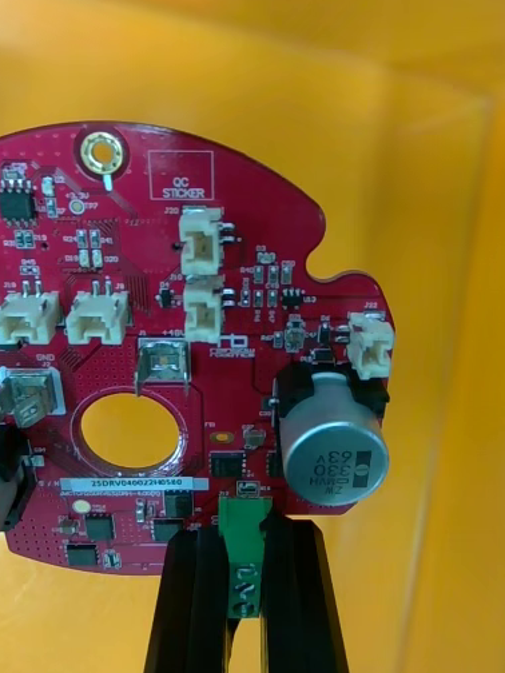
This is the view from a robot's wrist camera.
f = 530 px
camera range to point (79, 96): 15 cm
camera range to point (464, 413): 19 cm
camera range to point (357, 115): 17 cm
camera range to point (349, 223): 18 cm
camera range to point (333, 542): 19 cm
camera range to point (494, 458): 18 cm
